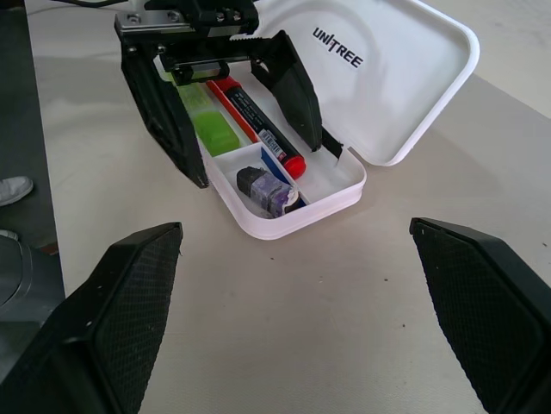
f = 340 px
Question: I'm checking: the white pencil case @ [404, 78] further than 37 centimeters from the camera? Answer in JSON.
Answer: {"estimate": false}

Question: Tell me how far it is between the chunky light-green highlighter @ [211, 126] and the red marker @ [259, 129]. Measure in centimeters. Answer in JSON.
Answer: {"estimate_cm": 3}

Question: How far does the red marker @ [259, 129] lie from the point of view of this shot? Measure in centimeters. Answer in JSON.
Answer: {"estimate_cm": 23}

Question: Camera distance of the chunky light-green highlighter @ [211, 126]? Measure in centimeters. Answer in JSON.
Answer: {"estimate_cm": 22}

